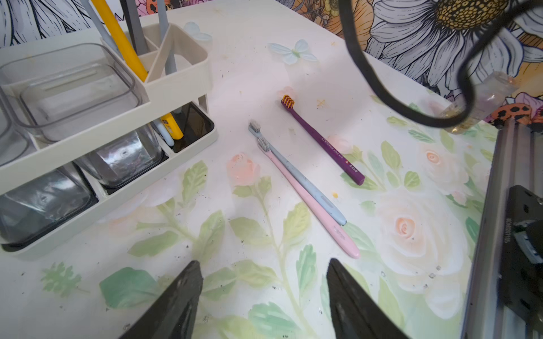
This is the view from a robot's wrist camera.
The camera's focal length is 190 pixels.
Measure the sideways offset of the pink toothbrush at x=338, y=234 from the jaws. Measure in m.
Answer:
right by 0.086 m
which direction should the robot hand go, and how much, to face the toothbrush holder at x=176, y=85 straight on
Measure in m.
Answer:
left by 0.082 m, up by 0.070 m
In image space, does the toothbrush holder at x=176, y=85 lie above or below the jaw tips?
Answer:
above
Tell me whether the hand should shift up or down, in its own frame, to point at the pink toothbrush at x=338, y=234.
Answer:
down
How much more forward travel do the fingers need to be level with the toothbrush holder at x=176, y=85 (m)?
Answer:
0.125 m
